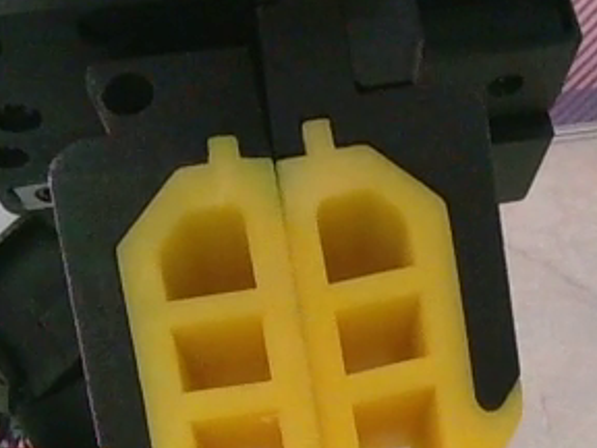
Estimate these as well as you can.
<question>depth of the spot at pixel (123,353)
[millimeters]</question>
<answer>93 mm</answer>
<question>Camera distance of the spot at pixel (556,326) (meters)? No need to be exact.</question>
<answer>0.46 m</answer>
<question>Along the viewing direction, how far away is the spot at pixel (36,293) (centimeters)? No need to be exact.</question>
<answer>37 cm</answer>
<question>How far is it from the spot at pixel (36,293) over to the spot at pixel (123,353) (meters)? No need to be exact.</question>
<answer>0.29 m</answer>
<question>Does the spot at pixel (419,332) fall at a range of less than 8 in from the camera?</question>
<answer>yes</answer>
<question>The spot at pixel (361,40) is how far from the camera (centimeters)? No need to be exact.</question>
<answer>10 cm</answer>
